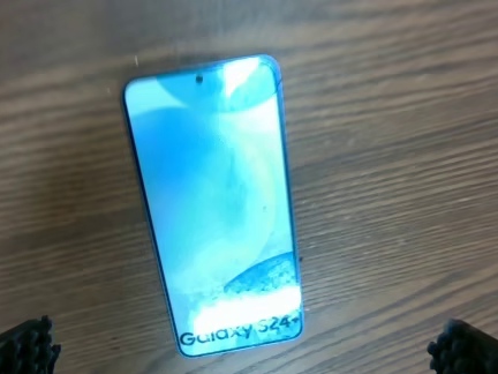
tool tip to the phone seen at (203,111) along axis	111 mm.
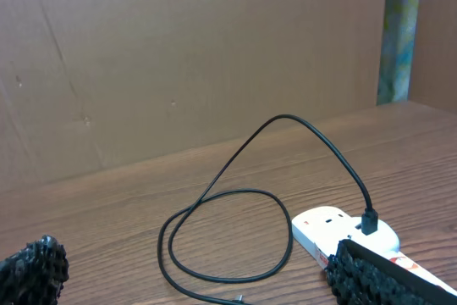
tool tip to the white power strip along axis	177 mm.
